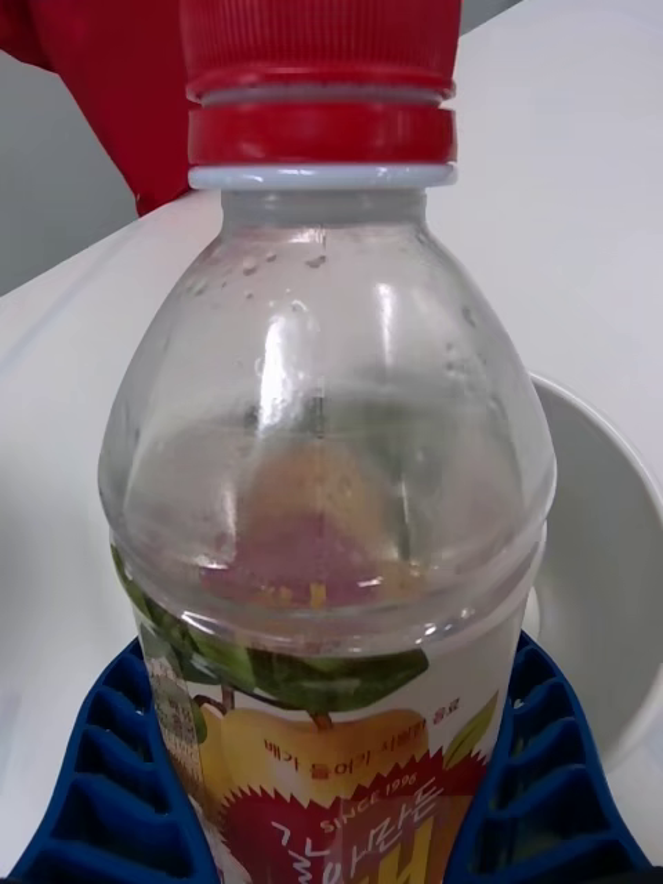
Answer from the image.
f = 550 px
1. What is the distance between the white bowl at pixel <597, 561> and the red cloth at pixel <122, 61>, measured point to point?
approx. 65.0 centimetres
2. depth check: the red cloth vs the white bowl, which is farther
the red cloth
